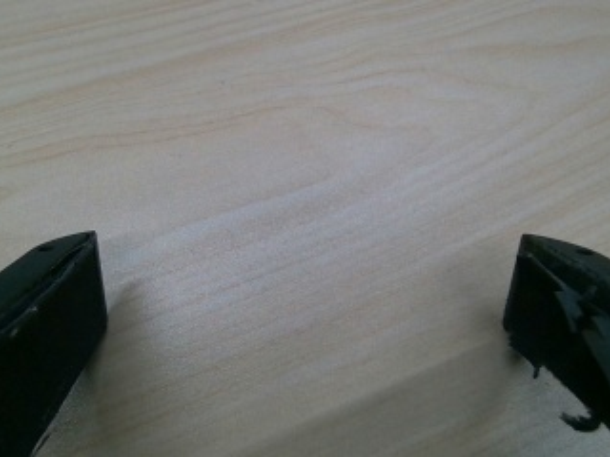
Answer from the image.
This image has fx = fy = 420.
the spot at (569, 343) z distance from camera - 73 millimeters
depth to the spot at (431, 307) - 103 millimeters
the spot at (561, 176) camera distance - 124 millimeters
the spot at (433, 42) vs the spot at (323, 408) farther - the spot at (433, 42)
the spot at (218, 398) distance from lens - 89 millimeters
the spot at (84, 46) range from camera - 133 millimeters
